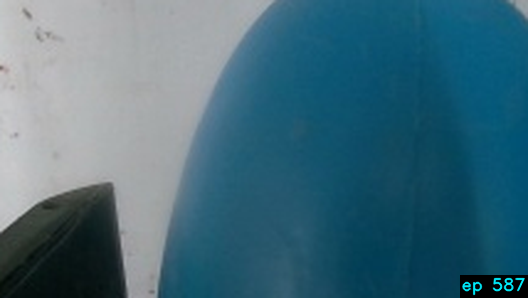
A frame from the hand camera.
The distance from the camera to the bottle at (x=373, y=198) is 7 cm.
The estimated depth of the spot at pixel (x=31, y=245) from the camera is 8 cm.
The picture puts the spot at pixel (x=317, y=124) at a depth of 8 cm.
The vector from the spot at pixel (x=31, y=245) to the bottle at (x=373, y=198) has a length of 5 cm.
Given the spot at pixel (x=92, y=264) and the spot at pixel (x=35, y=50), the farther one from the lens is the spot at pixel (x=35, y=50).
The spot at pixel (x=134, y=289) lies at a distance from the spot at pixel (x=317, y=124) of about 20 cm.
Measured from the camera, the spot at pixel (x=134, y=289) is 25 cm away.
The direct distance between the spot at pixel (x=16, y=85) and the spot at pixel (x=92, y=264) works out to 16 cm.
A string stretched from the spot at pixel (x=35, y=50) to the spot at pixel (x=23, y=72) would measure 1 cm.
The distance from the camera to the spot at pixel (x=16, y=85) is 23 cm.
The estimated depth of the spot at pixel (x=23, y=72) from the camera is 23 cm.
